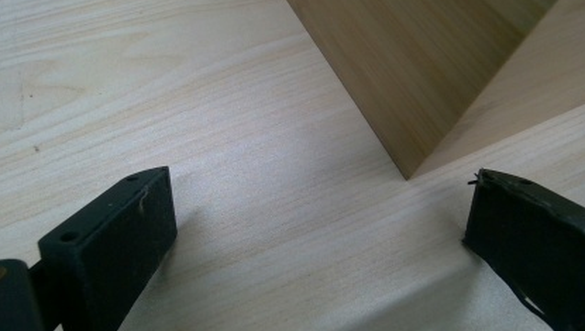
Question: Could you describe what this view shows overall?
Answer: A pale surface with wood grain fills most of the view, and part of a light brown wooden-looking object with a sharp corner stands at the upper right. Two dark gripper fingers reach in from the lower left and the right, with nothing held between them.

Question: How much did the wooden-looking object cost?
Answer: Can't tell from the photo.

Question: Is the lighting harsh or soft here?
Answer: Fairly soft, with faint shadows.

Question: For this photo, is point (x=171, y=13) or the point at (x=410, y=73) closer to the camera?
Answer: The point at (x=410, y=73).

